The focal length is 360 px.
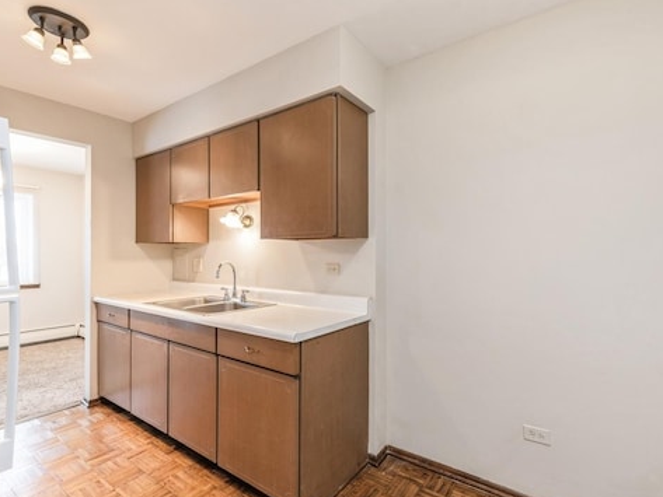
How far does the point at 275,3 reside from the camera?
1.75m

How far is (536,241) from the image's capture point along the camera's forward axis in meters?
1.73

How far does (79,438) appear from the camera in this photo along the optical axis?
257 centimetres

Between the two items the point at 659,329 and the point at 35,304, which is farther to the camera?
the point at 35,304

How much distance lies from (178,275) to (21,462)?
1.70 m

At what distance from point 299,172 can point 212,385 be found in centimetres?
130

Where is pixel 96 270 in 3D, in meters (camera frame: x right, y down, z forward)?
(-1.93, 0.18, 3.14)

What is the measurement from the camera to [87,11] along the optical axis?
72.9 inches

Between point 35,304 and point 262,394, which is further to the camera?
point 35,304

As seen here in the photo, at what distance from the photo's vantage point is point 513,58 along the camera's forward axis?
1801 millimetres

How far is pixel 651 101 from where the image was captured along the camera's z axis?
4.75 feet

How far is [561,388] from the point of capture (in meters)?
1.67

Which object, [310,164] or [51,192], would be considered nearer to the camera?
[310,164]

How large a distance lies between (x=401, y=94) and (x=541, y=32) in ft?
2.58

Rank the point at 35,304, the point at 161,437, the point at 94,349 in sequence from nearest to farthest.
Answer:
the point at 161,437, the point at 94,349, the point at 35,304

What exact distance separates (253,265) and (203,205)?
72 cm

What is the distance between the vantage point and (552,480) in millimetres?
1690

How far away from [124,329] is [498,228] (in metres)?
2.70

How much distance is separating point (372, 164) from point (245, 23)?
1.01 meters

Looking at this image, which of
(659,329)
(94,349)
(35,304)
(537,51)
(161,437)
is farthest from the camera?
(35,304)

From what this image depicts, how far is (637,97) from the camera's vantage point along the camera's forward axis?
1.48 metres

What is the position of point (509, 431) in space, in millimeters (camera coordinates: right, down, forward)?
(925, 947, 1815)

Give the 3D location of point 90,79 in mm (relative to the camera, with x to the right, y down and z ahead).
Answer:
(-1620, -1152, 2560)
